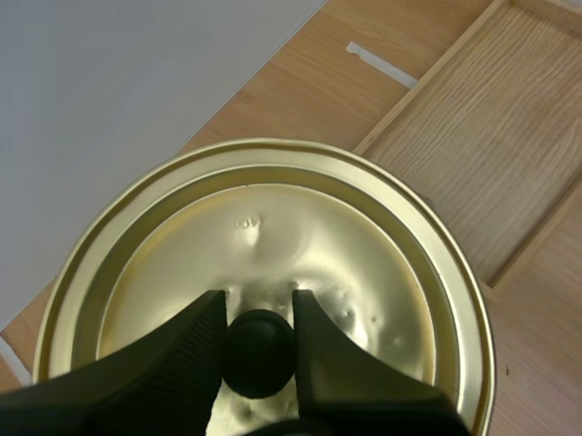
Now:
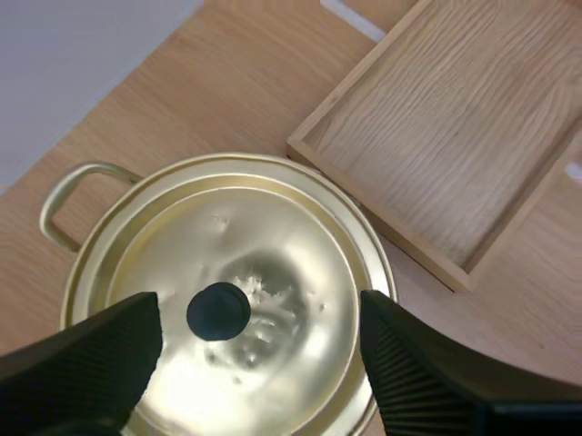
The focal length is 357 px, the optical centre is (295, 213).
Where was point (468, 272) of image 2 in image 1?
[492, 287]
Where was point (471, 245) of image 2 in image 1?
[497, 263]
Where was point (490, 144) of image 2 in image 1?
[514, 173]
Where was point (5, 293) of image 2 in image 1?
hidden
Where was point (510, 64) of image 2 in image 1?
[532, 102]
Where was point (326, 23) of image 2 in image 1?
[366, 74]
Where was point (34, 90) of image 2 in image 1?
[135, 138]
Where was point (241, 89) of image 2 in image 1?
[294, 132]
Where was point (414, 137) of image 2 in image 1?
[443, 169]
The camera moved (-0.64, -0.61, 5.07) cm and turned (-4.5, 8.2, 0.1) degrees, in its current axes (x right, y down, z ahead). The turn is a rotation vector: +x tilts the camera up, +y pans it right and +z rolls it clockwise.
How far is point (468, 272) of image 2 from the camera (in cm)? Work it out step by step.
Match in image 1: (492, 287)
Lens distortion: small
With the camera's turn undone = (492, 287) rotated by (4.5, -8.2, -0.1) degrees = (428, 254)
Disparity in x = 428 - 468 = -40 px
Pixels from centre = 428 - 295 = 133 px
Depth = (focal length * move right - pixels from centre * move ahead) / disparity = (357 * (-0.64) - 133 * 5.07) / (-40) = (-228.48 - 674.31) / (-40) = -902.79 / (-40) = 22.6 cm
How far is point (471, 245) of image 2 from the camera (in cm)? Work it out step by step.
Match in image 1: (497, 263)
Lens distortion: small
With the camera's turn undone = (497, 263) rotated by (4.5, -8.2, -0.1) degrees = (433, 232)
Disparity in x = 433 - 471 = -38 px
Pixels from centre = 433 - 295 = 138 px
Depth = (focal length * move right - pixels from centre * move ahead) / disparity = (357 * (-0.64) - 138 * 5.07) / (-38) = (-228.48 - 699.66) / (-38) = -928.14 / (-38) = 24.4 cm
